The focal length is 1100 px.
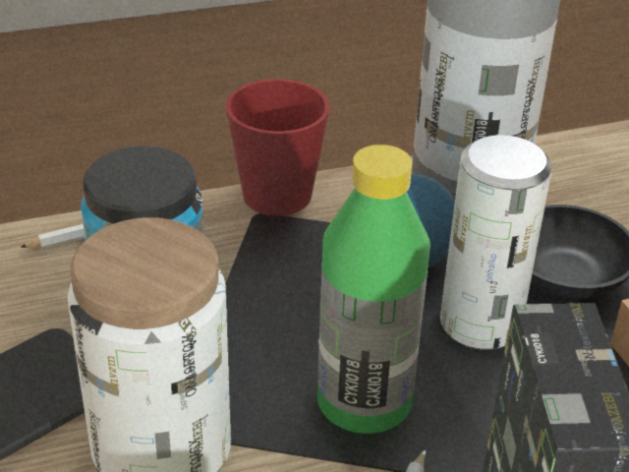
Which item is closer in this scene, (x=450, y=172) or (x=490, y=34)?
(x=490, y=34)

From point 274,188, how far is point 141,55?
1892 millimetres

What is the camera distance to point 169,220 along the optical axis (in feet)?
1.861

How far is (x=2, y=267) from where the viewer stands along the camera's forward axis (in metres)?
0.757

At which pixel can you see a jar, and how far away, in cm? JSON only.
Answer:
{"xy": [151, 347], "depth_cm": 52.6}

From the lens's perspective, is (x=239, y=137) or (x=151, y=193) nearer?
(x=151, y=193)

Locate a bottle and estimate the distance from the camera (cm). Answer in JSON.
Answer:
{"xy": [372, 297], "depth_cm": 57.8}

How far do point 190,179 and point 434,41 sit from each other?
19.7 cm

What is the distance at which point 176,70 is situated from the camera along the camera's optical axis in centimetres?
254.9

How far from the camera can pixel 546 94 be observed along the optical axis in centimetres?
250.6

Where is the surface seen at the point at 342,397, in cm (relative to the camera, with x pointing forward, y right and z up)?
(63.1, 1.6, -9.3)

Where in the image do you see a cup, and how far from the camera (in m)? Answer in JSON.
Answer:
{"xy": [275, 154], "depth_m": 0.764}

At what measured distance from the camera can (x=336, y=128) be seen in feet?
7.780

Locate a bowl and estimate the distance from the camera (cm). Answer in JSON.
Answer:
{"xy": [582, 253], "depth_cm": 77.5}

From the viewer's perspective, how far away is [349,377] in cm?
61.8

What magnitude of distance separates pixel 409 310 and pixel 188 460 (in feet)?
0.468

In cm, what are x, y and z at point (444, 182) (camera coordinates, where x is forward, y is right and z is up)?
(78.8, 9.4, 3.9)

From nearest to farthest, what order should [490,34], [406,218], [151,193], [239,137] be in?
[406,218]
[151,193]
[490,34]
[239,137]

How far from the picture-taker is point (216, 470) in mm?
608

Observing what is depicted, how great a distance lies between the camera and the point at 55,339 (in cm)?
69.1

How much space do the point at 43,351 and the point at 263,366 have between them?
136 mm
